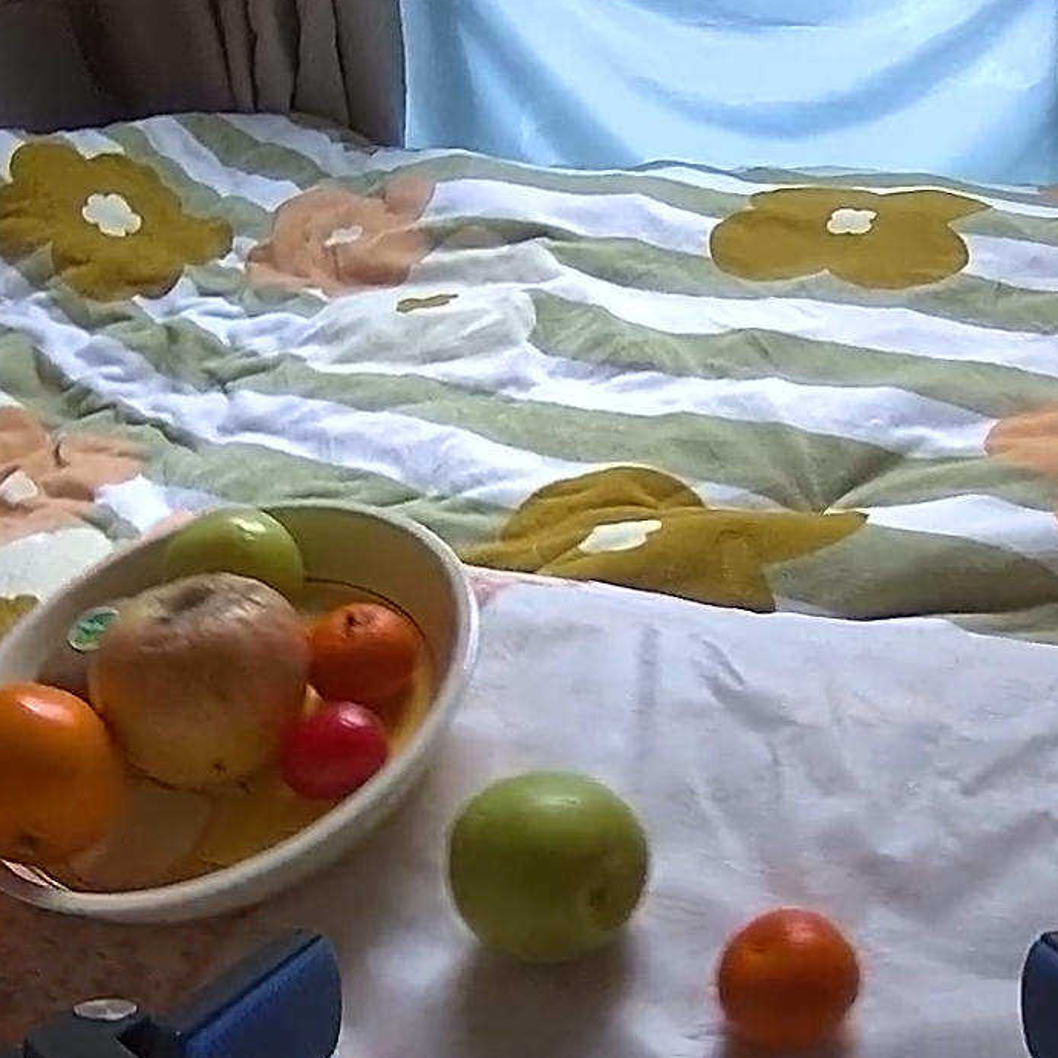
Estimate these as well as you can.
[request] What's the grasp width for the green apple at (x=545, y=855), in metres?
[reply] ~0.053 metres
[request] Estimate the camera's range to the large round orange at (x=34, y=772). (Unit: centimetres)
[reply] ~29.8 centimetres
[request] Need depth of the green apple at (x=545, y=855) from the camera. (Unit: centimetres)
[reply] ~28.6 centimetres
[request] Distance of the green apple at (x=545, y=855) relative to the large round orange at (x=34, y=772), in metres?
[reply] ~0.157 metres
